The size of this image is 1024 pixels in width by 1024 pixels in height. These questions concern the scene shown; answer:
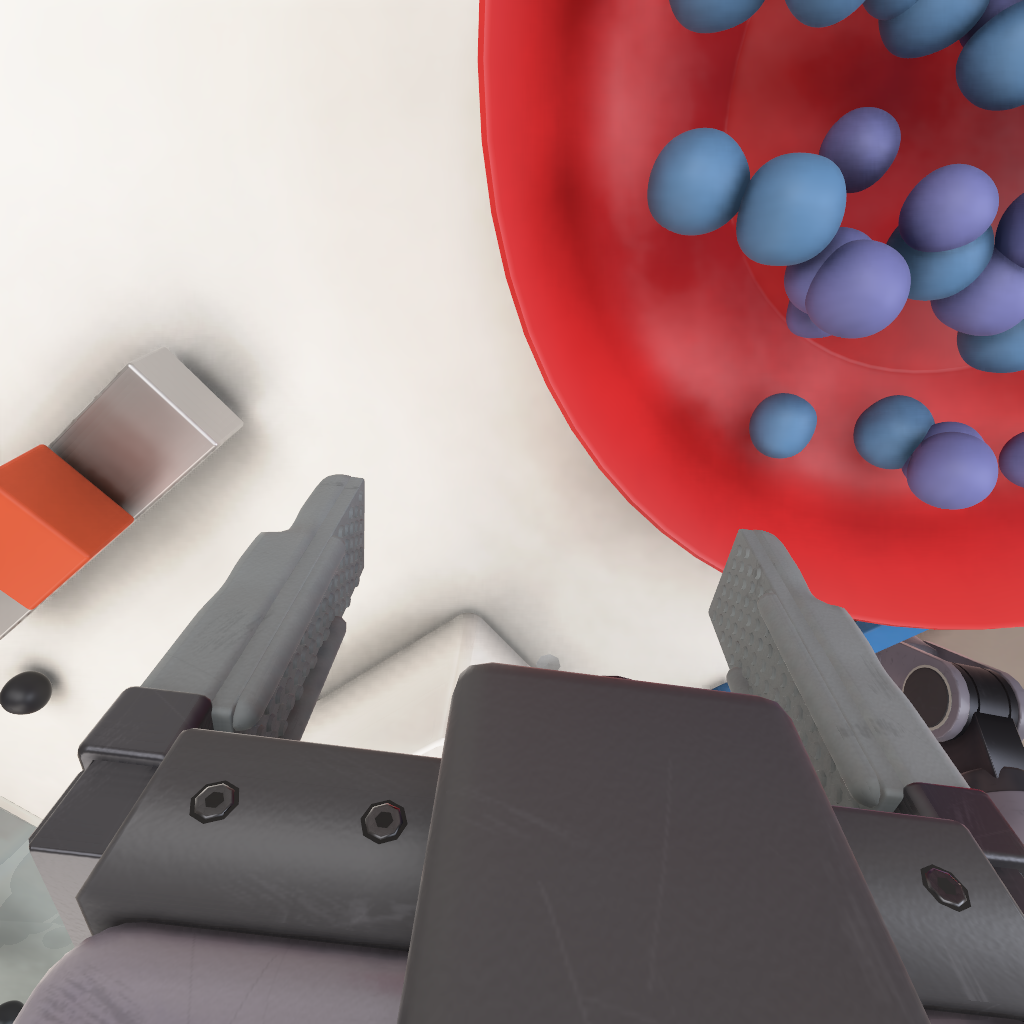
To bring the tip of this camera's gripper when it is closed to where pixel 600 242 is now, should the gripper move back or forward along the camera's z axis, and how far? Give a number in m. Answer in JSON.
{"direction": "forward", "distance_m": 0.083}

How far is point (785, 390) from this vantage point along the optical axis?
28.3 centimetres

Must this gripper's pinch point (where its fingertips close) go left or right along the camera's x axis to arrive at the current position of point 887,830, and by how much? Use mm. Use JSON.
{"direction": "right", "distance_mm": 35}

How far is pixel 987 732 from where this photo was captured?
74.0cm

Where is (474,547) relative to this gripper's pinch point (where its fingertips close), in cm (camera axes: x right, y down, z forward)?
(-3.1, 1.2, 19.6)

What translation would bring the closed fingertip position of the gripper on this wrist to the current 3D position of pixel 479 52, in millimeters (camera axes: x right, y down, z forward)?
(-18, -139, 11)

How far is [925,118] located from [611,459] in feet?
0.603

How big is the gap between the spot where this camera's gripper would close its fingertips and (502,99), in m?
0.135

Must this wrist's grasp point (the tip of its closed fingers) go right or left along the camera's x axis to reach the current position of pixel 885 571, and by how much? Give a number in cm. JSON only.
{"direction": "right", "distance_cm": 16.3}

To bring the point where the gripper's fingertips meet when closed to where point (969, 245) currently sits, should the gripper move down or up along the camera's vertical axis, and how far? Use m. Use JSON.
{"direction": "up", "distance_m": 0.091}

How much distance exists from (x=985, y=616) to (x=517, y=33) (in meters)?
0.291

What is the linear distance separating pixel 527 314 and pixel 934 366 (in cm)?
21.1

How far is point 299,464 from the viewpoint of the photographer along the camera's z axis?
331 mm

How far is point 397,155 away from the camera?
256 mm

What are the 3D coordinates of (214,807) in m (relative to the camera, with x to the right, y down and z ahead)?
(-0.031, 0.031, 0.062)

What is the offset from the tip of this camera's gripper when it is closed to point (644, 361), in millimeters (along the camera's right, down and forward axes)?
(49, -76, 105)

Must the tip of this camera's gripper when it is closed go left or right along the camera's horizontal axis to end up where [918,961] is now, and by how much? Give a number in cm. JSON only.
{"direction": "right", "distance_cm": 3.1}

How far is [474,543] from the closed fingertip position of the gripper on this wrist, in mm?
197

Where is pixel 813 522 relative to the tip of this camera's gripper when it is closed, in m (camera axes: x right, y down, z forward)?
(0.134, -0.005, 0.125)

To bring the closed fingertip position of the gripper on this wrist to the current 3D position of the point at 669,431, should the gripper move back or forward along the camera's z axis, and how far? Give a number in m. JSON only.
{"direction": "forward", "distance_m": 0.108}
